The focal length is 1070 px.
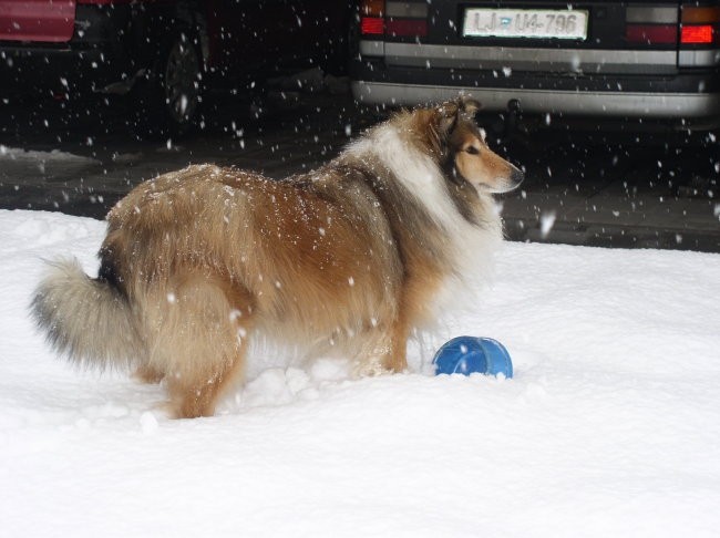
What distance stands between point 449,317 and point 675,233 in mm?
1785

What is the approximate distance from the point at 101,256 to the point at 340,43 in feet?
23.6

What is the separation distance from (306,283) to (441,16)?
3.09 metres

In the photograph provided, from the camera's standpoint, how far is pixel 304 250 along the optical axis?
11.3 feet

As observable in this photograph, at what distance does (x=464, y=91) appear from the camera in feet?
19.9

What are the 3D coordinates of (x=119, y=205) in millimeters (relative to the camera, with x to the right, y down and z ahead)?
(-760, -201, 3369)

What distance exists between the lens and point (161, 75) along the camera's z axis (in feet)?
24.2

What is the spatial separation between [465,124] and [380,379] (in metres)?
0.98

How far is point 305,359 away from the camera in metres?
3.82

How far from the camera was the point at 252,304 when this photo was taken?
3.34 meters

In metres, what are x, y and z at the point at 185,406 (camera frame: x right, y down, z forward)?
(-0.55, 0.43, 3.35)

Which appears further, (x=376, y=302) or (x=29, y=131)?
(x=29, y=131)

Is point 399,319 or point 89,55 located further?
point 89,55

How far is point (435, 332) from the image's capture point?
3.89 m

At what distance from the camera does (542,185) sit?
6.64 m

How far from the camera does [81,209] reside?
6.05 metres

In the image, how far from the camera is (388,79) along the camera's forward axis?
20.5ft

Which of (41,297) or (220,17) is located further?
(220,17)

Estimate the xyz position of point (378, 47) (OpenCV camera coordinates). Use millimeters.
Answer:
(107, -1303, 6266)

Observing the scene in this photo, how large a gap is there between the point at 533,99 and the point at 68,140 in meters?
3.79

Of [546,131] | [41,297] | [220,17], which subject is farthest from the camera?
[220,17]

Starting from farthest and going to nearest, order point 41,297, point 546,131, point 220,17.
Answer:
point 220,17, point 546,131, point 41,297

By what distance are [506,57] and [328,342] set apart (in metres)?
2.85
